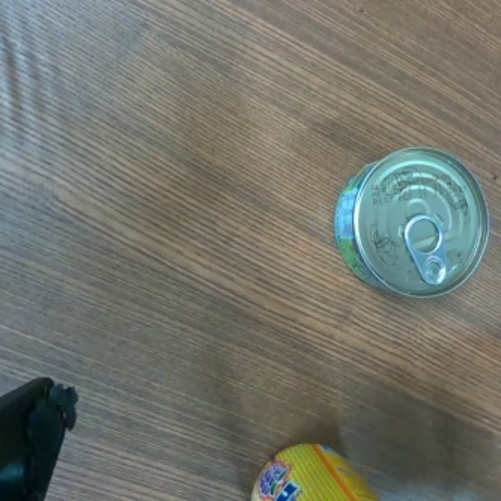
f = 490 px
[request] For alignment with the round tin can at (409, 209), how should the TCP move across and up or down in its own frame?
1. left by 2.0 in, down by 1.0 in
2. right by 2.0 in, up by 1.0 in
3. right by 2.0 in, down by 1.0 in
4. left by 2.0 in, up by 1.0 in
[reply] 3.
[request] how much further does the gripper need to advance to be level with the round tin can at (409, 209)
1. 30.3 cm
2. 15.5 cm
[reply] 2.
